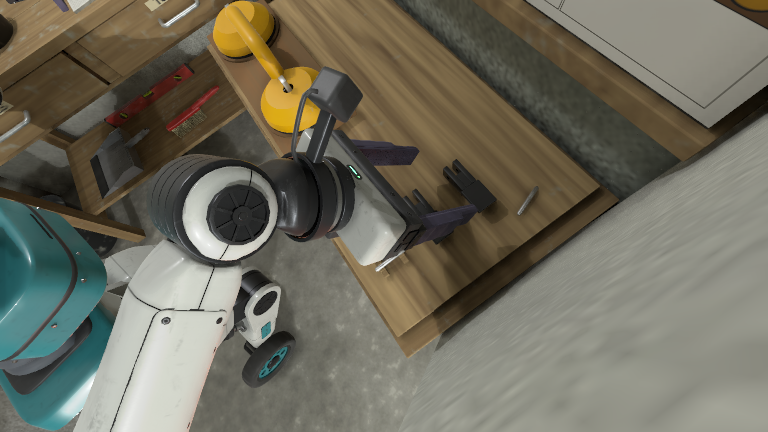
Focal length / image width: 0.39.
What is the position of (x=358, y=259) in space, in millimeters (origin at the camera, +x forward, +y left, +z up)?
(257, 21, -35)

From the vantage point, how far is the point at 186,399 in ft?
0.611

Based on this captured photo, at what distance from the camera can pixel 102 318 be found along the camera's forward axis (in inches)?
25.67

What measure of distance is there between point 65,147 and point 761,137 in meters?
2.172

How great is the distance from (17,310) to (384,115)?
0.610 m

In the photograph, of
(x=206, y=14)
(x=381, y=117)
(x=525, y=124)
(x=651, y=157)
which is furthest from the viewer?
(x=206, y=14)

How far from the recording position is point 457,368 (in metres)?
0.084

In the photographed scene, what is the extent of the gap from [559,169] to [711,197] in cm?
41.1

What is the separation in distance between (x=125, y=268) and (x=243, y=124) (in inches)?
40.28

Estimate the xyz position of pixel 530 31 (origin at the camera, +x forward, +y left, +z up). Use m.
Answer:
(0.222, -0.103, 0.129)

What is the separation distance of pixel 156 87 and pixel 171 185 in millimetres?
1675

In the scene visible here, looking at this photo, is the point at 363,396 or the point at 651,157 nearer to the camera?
the point at 651,157

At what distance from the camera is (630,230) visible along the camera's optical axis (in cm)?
10.0

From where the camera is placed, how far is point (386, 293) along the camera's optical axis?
1.390 feet

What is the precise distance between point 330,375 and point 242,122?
4.279 ft

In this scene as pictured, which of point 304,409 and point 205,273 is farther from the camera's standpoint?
point 304,409

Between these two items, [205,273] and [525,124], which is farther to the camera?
[525,124]

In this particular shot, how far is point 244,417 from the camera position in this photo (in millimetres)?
1205

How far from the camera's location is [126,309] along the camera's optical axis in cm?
17.1

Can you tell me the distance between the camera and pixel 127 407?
16.5cm

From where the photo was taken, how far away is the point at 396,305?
0.416m

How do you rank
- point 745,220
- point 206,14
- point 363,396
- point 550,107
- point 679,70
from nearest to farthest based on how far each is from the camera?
point 745,220 → point 679,70 → point 550,107 → point 206,14 → point 363,396

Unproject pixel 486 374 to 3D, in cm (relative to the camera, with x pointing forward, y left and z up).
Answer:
(5.6, -1.8, -2.8)
